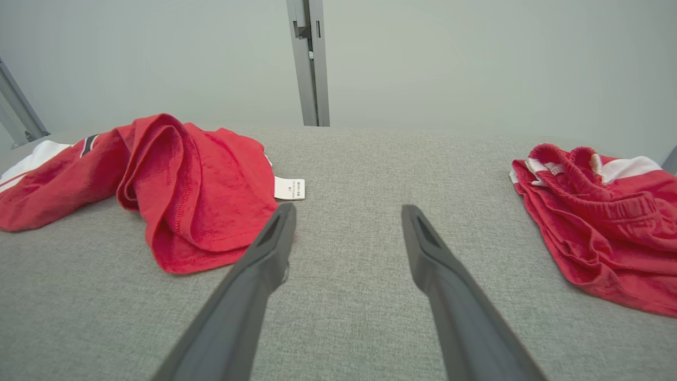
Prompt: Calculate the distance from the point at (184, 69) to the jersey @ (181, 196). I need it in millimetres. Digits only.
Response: 673

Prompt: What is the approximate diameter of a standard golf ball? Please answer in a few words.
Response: About 43 millimetres.

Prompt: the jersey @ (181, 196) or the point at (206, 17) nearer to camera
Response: jersey @ (181, 196)

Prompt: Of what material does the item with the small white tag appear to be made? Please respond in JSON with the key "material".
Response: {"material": "fabric"}

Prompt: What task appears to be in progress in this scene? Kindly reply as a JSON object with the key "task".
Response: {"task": "handling or folding clothes"}

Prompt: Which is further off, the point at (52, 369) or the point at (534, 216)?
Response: point at (534, 216)

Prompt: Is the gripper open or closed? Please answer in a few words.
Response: The gripper is open.

